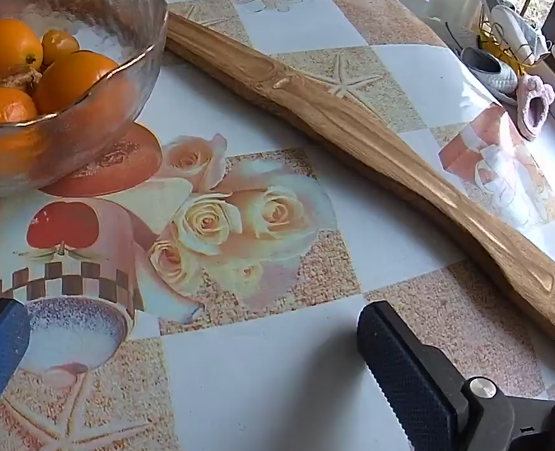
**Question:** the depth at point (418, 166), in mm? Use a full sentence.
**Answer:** Seen from the camera, point (418, 166) lies at a depth of 138mm.

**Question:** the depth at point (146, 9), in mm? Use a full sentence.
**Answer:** Seen from the camera, point (146, 9) lies at a depth of 126mm.

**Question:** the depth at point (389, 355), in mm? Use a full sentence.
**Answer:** Seen from the camera, point (389, 355) lies at a depth of 93mm.

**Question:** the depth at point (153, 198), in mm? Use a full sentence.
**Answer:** Seen from the camera, point (153, 198) lies at a depth of 124mm.

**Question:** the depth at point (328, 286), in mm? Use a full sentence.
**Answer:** Seen from the camera, point (328, 286) lies at a depth of 120mm.

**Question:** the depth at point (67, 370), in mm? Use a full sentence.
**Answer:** Seen from the camera, point (67, 370) lies at a depth of 91mm.

